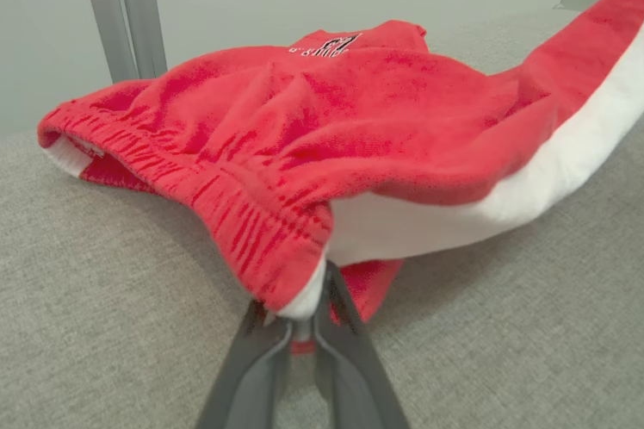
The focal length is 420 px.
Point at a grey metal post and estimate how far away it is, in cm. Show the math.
Position in the image: (125, 15)
Edge pixels: (95, 19), (157, 9)
Apparent size = √((157 - 95)² + (19 - 9)²) = 63 px
Real size ≈ 7.5 cm
Depth = focal length · real size / apparent size = 420 · 7.5 / 63 = 50.0 cm
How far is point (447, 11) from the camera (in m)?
0.793
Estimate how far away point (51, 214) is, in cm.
18.9
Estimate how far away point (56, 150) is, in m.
0.198
